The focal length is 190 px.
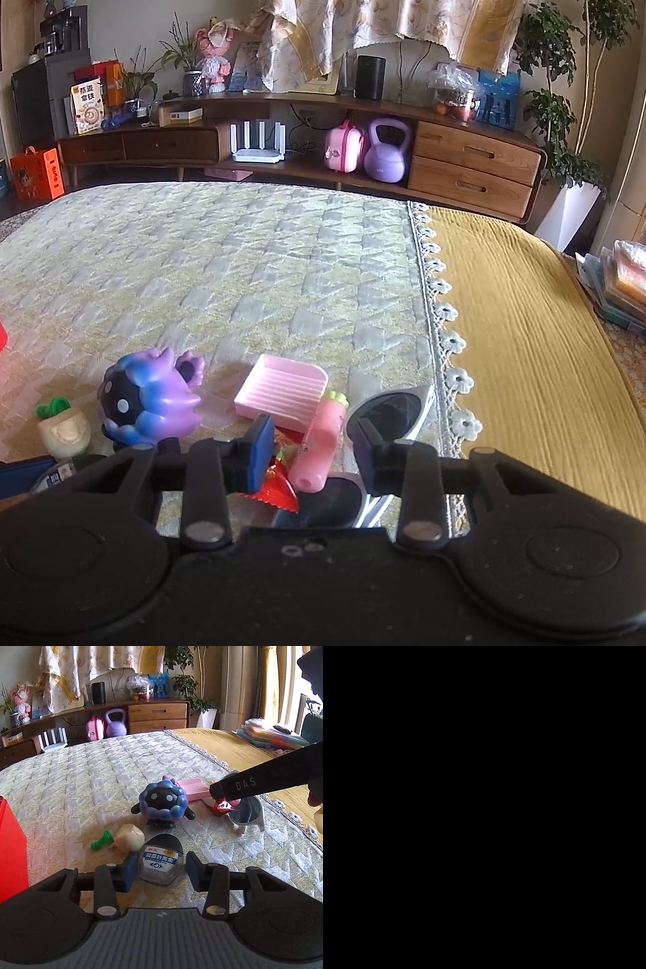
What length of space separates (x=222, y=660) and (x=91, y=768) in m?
1.785

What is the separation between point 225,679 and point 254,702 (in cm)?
34.2

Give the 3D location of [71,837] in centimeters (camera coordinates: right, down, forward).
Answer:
(-10.1, 3.3, 19.0)

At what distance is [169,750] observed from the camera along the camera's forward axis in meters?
0.386

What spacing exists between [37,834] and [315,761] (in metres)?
0.275

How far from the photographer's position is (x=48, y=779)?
300 millimetres

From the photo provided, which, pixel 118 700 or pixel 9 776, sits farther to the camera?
pixel 118 700

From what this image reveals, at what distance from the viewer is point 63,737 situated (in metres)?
1.452

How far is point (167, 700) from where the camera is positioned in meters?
1.410

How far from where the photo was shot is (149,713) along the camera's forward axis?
138.5cm

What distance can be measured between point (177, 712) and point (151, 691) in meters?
0.320

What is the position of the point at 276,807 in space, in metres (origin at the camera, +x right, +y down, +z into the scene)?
(0.164, -0.001, 0.229)

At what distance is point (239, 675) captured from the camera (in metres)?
1.239

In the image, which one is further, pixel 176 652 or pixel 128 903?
pixel 176 652

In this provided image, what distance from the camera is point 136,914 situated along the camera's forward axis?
57 mm

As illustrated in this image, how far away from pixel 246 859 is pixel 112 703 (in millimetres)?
1596

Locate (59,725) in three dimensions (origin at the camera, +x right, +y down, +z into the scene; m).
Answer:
(-0.942, -0.766, 1.411)

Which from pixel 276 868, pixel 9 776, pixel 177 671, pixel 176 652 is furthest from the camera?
pixel 177 671

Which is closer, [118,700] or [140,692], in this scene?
[140,692]

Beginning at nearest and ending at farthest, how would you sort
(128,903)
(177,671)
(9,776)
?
(128,903) < (9,776) < (177,671)

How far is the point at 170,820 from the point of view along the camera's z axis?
181mm

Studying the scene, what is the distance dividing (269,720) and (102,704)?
1471mm

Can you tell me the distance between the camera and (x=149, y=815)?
0.182m
